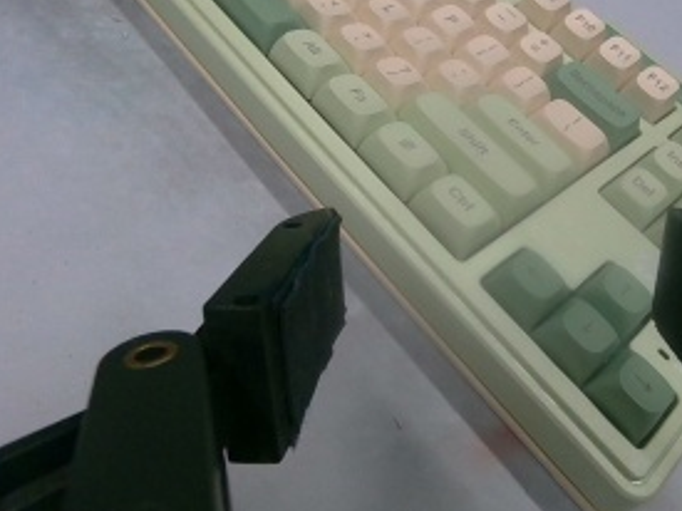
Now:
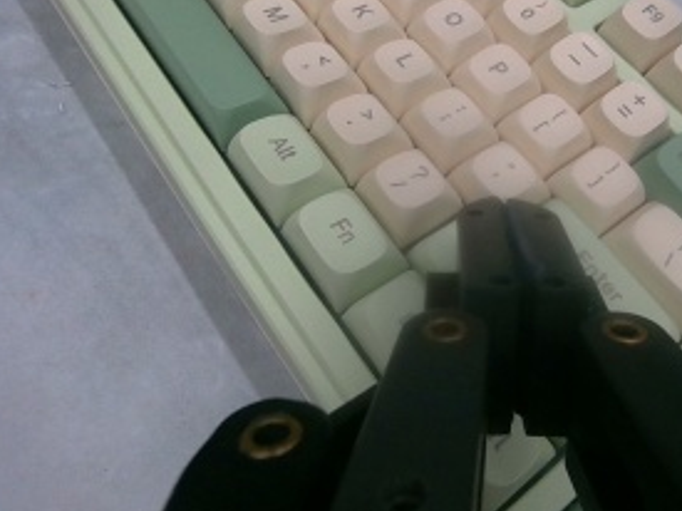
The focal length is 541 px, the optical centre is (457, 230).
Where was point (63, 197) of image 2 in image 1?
[133, 89]
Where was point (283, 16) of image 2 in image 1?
out of view
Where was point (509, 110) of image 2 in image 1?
[460, 42]
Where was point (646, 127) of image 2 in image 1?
[549, 57]
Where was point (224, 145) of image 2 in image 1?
[267, 46]
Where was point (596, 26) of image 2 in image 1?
[515, 4]
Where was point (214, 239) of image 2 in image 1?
[264, 103]
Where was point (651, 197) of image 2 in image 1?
[554, 96]
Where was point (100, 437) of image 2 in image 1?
[179, 233]
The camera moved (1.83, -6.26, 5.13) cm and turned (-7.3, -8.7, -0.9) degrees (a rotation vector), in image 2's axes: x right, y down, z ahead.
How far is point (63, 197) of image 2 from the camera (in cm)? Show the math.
Match in image 1: (133, 89)
Lens distortion: small
Without the rotation = (133, 89) rotated by (7.3, 8.7, 0.9) degrees = (228, 22)
Disparity in y = 22 - 197 = -175 px
Pixels from centre = 22 - 230 = -208 px
Depth = (focal length · move down - pixels from centre · move ahead) / disparity = (541 · (-6.26) - (-208) · 5.13) / (-175) = (-3386.66 - (-1067.04)) / (-175) = -2319.62 / (-175) = 13.3 cm
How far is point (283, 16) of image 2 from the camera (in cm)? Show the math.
Match in image 1: out of view, so can't triangulate
Estimated depth ≈ 13.2 cm
